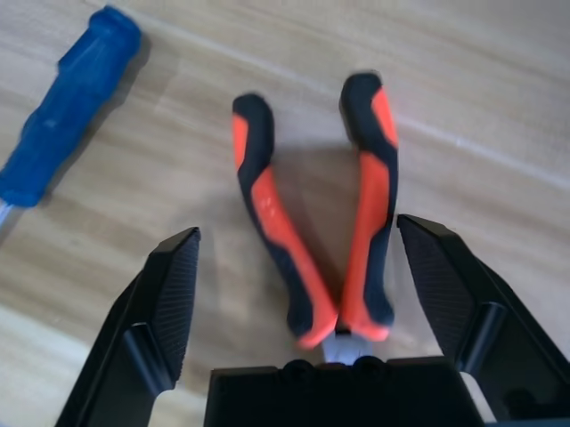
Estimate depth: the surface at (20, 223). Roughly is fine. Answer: ~16 cm
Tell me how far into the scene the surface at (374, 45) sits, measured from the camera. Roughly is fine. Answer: ~14 cm
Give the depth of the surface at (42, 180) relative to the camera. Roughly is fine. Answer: ~15 cm
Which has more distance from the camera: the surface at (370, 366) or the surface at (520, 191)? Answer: the surface at (520, 191)
